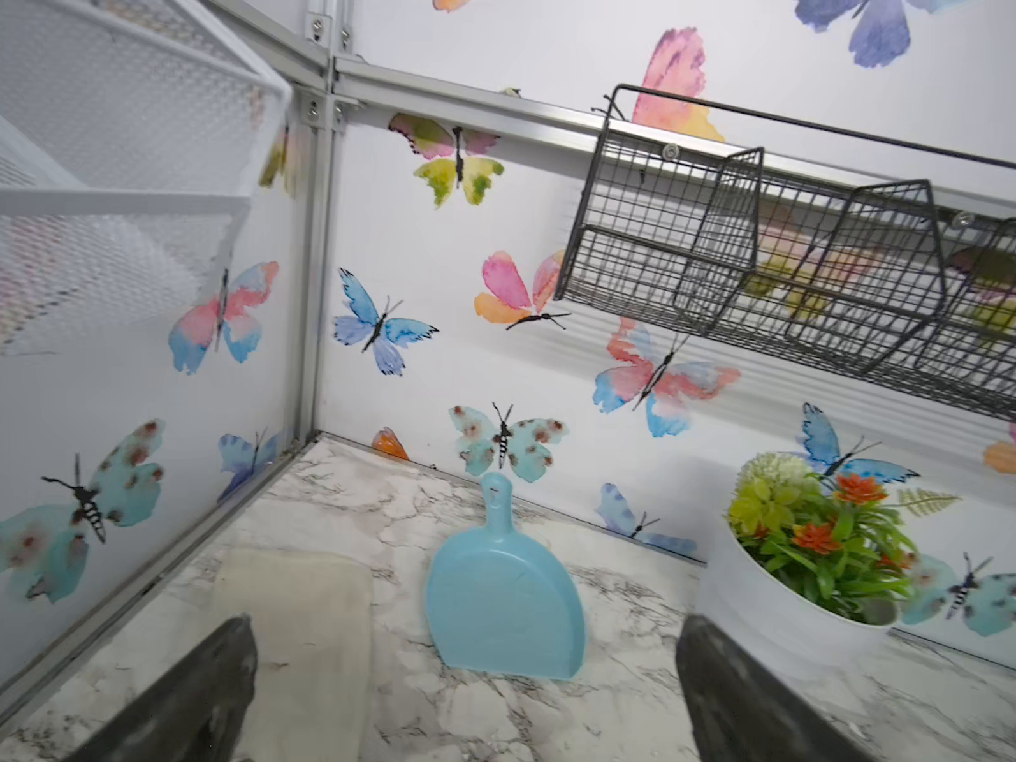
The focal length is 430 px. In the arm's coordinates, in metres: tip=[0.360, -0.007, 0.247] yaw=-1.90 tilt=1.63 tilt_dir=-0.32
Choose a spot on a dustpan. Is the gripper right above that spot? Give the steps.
Dustpan: pixel (502, 616)
Spot straight below the gripper: below the image
Offset right in the image ~ 0.095 m
Offset up in the image ~ 0.209 m
Image right, in the arm's axes = (cos(yaw), sin(yaw)) = (cos(-1.90), sin(-1.90)) = (-0.323, -0.946)
Image up, in the arm's axes = (-sin(yaw), cos(yaw)) = (0.946, -0.323)
Move = offset right * image right + offset up * image up = 0.095 * (-0.323, -0.946) + 0.209 * (0.946, -0.323) = (0.167, -0.157) m
New position = tip + move = (0.360, -0.007) + (0.167, -0.157) = (0.527, -0.164) m
Length of the move = sqrt(0.167**2 + (-0.157)**2) = 0.229 m
Lined up (within 0.02 m)? 0.229 >= 0.02, so no
